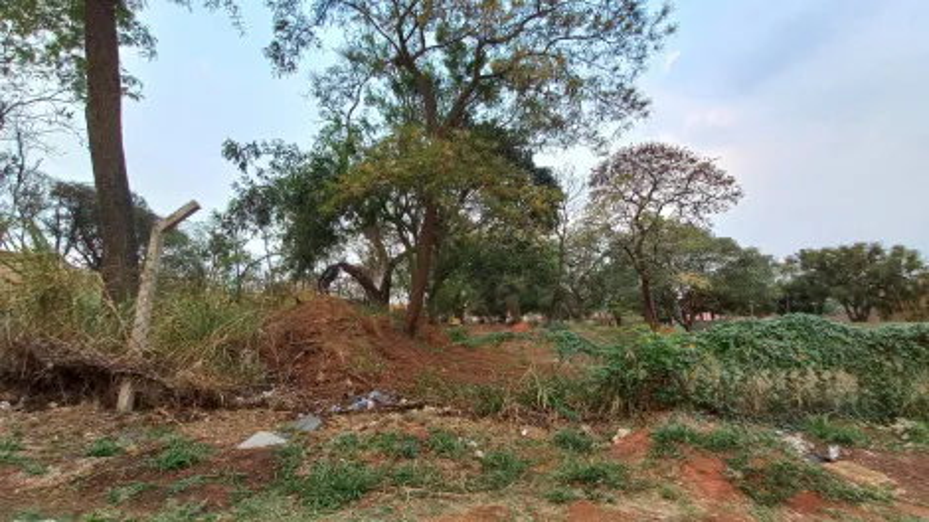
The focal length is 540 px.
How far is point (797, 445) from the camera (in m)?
3.90
